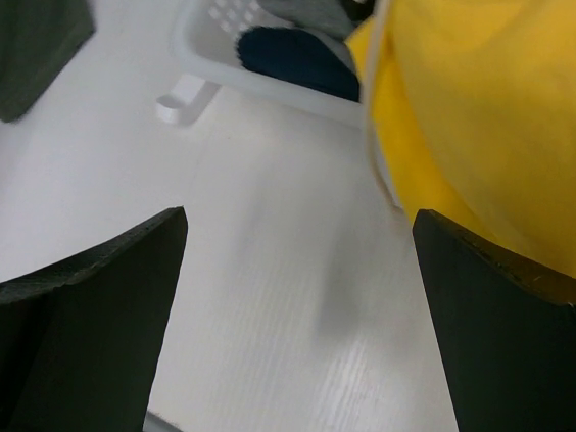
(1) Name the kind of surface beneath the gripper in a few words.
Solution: A smooth, pale grey or whitish surface
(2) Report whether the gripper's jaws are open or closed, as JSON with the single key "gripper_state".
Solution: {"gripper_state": "open"}
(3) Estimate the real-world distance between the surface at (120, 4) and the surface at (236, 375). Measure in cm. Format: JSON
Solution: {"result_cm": 44.6}
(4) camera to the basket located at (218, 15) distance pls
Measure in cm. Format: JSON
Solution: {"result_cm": 28.3}
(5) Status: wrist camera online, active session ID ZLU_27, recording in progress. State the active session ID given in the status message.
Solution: The active session ID is ZLU_27.
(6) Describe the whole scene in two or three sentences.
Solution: Two dark gripper fingers reach in from the lower corners over a smooth, pale surface. A white plastic basket holding dark and grey fabric sits at the top, and a large piece of bright yellow fabric fills the upper right. Part of a dark greenish item is visible in the upper left corner.
